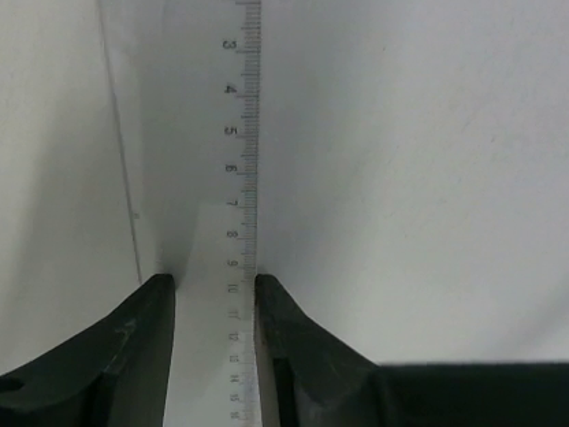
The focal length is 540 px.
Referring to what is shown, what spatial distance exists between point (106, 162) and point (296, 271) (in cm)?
6.0

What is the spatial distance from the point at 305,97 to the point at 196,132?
0.026 meters

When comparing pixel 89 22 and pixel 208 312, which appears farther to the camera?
pixel 208 312

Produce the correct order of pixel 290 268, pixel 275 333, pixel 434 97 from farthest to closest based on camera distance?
1. pixel 290 268
2. pixel 434 97
3. pixel 275 333

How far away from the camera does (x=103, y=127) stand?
0.122 meters

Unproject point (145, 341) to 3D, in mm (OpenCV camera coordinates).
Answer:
(-26, 24, 99)

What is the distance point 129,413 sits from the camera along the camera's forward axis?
85mm

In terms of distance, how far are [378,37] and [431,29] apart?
1.1cm

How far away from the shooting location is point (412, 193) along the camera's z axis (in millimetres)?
137

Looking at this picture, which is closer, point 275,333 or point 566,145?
point 275,333

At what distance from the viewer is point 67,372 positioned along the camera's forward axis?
7.6 centimetres

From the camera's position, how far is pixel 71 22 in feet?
0.354

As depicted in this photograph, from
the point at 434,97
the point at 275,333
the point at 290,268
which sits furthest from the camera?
the point at 290,268

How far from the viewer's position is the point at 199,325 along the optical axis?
0.160 meters

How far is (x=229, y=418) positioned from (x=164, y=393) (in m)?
0.069

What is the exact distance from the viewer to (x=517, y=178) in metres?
0.135

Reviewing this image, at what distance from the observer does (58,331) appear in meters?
0.163

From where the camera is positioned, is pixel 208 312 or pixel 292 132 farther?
pixel 208 312

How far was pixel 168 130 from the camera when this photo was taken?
0.123 m

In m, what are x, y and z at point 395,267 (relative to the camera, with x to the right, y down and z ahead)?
(0.030, 0.015, 0.151)

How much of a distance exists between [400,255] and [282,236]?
3.3 centimetres

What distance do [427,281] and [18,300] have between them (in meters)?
0.121

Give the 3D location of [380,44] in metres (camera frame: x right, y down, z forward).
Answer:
(0.020, -0.035, 0.115)
